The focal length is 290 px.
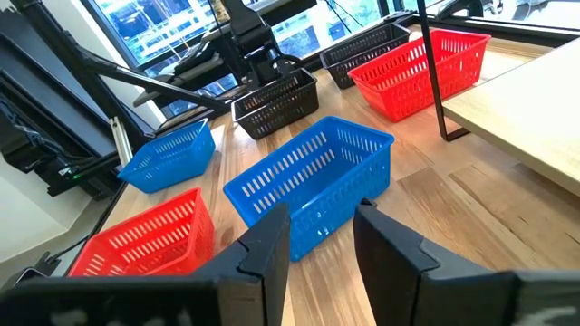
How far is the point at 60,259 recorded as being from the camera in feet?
1.408

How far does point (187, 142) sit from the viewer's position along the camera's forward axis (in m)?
0.577

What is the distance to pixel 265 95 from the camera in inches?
23.04

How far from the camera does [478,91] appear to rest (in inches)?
11.58

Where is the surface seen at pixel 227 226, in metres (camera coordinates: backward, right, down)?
(-0.362, -0.084, 0.077)

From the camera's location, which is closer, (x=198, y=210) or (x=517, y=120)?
(x=517, y=120)

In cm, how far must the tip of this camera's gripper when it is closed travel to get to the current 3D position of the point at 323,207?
15.2

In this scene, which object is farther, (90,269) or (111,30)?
(111,30)

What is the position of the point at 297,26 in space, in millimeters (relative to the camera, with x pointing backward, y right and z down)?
(-3157, 28, -1479)

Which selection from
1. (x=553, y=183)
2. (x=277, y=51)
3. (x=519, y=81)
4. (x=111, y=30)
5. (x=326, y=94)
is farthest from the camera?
(x=111, y=30)

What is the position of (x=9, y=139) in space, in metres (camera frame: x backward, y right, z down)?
(-0.677, -0.663, -0.058)

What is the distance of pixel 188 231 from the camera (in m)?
0.365

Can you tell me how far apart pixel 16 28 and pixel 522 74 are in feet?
11.230

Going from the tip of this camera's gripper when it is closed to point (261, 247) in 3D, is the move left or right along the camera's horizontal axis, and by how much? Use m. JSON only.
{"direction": "left", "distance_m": 0.018}

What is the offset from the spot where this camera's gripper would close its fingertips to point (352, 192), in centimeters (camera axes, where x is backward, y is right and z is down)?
(-16.4, 4.2, 0.8)

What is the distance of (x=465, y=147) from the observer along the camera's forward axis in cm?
30.8

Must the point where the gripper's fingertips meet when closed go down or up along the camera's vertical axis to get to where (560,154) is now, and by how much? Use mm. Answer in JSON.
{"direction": "up", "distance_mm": 25}

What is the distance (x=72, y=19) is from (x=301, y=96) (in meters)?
3.477

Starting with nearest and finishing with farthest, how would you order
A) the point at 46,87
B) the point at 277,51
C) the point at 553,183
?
the point at 553,183 → the point at 277,51 → the point at 46,87

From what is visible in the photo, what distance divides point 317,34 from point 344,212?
10.823 ft

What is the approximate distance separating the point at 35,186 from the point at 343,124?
338.0cm

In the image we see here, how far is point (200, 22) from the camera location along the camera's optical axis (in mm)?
3202

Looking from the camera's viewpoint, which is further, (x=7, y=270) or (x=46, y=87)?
(x=7, y=270)

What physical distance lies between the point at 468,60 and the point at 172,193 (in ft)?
1.575

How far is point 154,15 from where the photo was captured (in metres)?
3.133

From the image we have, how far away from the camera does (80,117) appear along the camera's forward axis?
103.29 inches

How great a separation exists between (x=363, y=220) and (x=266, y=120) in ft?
1.422
